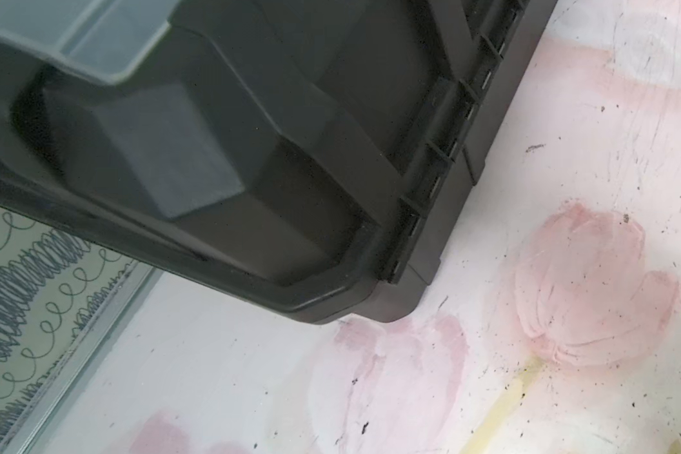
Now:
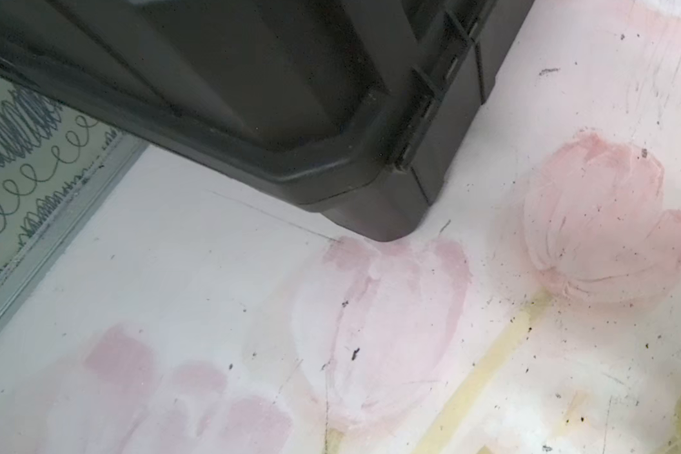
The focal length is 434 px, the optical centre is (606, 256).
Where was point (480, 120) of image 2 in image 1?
[472, 199]
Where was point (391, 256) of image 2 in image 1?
[395, 334]
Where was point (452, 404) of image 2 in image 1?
out of view
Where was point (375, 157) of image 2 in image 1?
[370, 276]
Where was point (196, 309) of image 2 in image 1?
[224, 394]
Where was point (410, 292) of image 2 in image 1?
[413, 367]
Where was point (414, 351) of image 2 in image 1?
[418, 422]
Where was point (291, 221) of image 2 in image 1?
hidden
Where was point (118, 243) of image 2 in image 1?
[156, 338]
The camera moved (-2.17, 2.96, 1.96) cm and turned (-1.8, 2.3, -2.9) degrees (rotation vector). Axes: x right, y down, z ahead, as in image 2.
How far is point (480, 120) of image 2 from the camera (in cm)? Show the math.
Same point in image 1: (472, 199)
Lens distortion: small, but non-square pixels can throw off triangulation
Depth by eye ≈ 27.4 cm
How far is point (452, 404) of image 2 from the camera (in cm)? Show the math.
Same point in image 1: out of view, so can't triangulate
Depth by eye ≈ 22.8 cm
